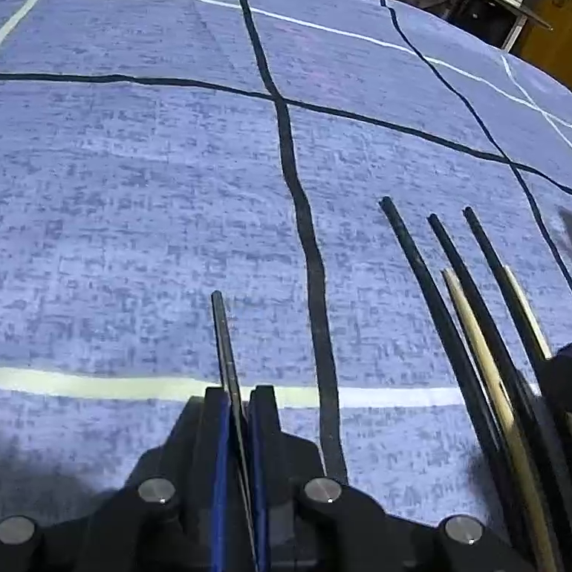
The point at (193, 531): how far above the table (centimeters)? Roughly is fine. 4 cm
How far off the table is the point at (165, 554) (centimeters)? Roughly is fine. 4 cm
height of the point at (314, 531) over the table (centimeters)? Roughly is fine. 4 cm
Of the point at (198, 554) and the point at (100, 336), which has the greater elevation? The point at (198, 554)
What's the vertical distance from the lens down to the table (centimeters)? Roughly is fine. 12 cm
